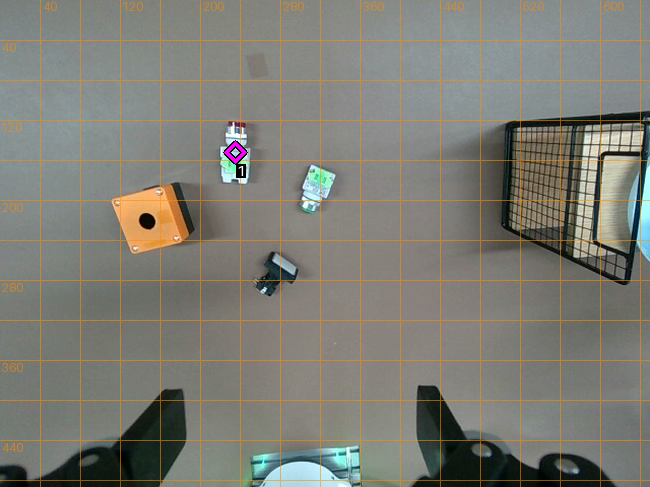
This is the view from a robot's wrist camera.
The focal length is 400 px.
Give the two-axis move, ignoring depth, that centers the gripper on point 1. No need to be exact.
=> left 117 mm and up 159 mm
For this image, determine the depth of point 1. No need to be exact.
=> about 533 mm
